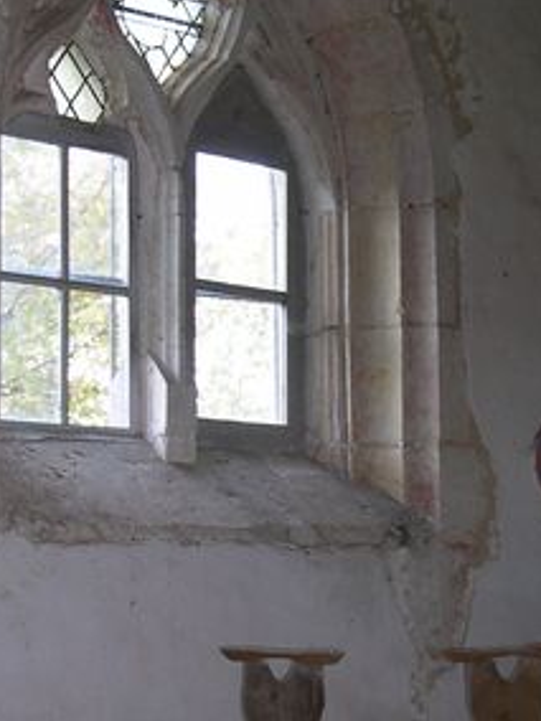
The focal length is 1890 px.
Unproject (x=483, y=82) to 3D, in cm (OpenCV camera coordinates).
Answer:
(81, -105, 721)

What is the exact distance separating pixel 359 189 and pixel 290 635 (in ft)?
5.90

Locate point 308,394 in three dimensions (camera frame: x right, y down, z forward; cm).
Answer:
(14, 13, 700)

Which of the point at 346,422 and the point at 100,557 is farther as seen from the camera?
the point at 346,422

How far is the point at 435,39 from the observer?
7051 millimetres

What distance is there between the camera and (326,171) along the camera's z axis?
710cm

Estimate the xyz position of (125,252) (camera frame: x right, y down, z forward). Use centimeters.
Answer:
(-49, -37, 651)

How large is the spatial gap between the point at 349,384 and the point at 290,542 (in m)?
0.88

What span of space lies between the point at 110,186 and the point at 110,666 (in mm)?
1720

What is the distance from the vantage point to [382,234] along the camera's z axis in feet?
23.0

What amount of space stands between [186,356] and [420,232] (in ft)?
3.53

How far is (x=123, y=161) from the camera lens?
259 inches

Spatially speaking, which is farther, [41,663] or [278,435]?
[278,435]

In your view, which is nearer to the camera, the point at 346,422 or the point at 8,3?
the point at 8,3

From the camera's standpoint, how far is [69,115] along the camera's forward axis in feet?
21.3

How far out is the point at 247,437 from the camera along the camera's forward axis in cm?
676

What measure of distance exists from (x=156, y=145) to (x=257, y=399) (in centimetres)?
99

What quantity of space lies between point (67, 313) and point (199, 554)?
941 millimetres

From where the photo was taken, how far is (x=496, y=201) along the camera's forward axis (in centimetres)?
718

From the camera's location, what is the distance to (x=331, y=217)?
709cm

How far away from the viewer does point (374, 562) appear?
6522 mm
